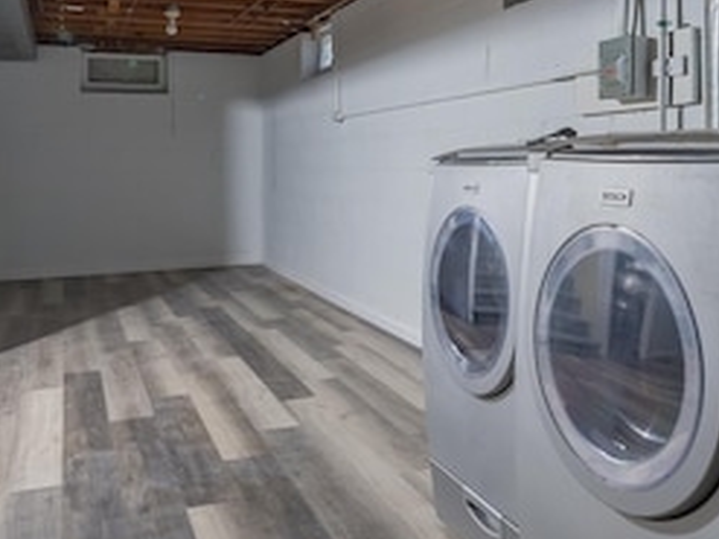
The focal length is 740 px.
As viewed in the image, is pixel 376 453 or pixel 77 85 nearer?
pixel 376 453

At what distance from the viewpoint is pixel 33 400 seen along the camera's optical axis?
3613mm

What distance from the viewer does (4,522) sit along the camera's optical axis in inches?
96.4

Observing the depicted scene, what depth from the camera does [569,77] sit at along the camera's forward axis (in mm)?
2879

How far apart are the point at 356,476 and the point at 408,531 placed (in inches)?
16.1

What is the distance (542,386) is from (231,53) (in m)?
6.88

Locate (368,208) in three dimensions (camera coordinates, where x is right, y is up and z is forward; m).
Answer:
(0.07, 0.46, 5.10)

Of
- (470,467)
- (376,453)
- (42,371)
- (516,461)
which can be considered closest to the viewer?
(516,461)

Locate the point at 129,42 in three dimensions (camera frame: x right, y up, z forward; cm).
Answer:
(-222, 224, 703)

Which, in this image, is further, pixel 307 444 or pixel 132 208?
pixel 132 208

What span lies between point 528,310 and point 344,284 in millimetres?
4034

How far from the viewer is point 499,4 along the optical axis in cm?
339

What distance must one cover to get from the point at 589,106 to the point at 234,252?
5646 mm

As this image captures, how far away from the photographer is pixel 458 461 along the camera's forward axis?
2.14 metres

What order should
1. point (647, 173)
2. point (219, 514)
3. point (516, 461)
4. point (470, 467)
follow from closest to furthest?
point (647, 173), point (516, 461), point (470, 467), point (219, 514)

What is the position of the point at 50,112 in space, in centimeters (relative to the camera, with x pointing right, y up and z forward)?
(-296, 156, 712)

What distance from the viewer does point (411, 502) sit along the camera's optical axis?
8.29 feet

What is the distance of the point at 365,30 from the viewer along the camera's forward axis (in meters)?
5.01

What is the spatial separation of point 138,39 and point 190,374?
4.21m

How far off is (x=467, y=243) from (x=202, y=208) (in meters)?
6.04

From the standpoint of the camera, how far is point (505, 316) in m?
1.85

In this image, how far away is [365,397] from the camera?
3.55 metres

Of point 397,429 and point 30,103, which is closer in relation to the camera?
point 397,429
